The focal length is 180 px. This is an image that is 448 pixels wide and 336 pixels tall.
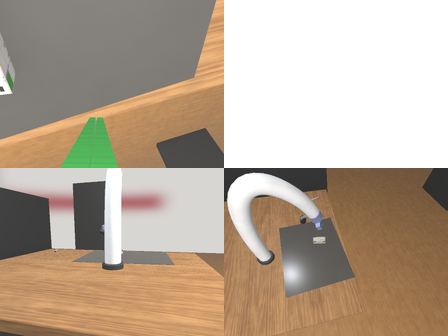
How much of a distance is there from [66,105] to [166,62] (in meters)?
0.121

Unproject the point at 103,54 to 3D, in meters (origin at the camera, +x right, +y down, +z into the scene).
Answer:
(-0.007, -0.027, 0.164)

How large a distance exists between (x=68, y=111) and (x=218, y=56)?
192 mm

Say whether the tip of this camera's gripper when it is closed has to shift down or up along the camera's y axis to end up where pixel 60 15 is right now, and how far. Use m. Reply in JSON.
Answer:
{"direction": "up", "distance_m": 0.072}

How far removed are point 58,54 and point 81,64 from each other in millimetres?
24

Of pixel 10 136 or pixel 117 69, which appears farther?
pixel 10 136

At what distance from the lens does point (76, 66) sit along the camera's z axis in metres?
0.166

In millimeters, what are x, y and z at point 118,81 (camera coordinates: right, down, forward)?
(7, -3, 196)

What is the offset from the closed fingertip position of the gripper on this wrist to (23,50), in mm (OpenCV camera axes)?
(-60, -49, 30)

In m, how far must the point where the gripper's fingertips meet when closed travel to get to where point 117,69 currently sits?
0.082

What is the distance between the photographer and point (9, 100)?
0.568 feet

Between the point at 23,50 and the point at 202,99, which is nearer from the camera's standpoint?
the point at 23,50

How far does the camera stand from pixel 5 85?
12.8 centimetres

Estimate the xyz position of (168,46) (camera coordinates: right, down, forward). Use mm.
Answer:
(56, -38, 179)

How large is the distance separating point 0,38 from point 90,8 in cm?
6.7

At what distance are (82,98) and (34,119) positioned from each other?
6.1 cm

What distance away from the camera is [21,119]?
0.198 meters

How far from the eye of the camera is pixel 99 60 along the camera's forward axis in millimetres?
169

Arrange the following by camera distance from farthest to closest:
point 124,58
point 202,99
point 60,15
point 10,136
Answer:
point 202,99
point 10,136
point 124,58
point 60,15

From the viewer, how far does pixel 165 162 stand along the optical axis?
1.980 metres

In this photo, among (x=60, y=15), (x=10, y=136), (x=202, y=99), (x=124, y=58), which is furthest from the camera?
(x=202, y=99)

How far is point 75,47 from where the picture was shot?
151 millimetres

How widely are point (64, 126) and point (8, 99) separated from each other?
8.1cm

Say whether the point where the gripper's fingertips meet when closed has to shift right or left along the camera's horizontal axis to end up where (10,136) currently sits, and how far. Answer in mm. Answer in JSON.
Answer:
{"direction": "left", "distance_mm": 112}

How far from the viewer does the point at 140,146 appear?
6.852 feet

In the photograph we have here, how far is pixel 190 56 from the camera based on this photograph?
19.9 centimetres
